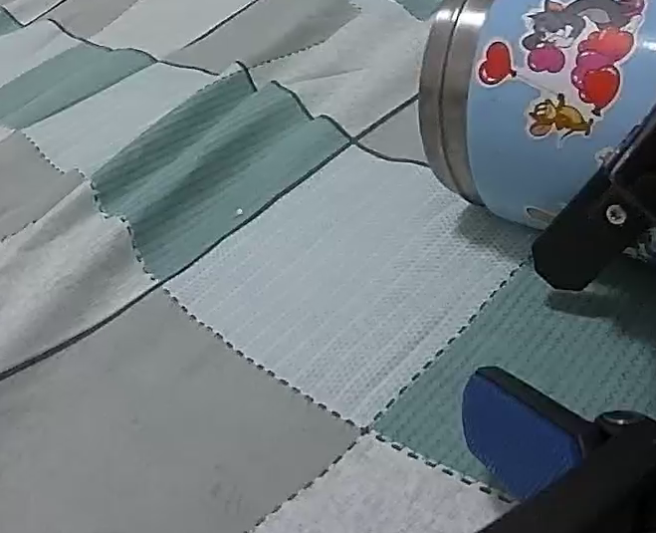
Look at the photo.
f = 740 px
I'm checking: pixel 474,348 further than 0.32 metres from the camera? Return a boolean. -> false
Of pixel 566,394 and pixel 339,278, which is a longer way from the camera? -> The more distant is pixel 339,278.
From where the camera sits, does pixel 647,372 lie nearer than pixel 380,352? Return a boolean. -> true
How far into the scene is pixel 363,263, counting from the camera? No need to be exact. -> 0.24 metres from the camera.
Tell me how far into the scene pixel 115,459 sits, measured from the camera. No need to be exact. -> 0.19 metres or so.
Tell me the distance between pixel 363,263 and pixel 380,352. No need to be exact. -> About 0.04 metres.
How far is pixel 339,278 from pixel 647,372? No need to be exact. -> They're about 0.10 metres apart.
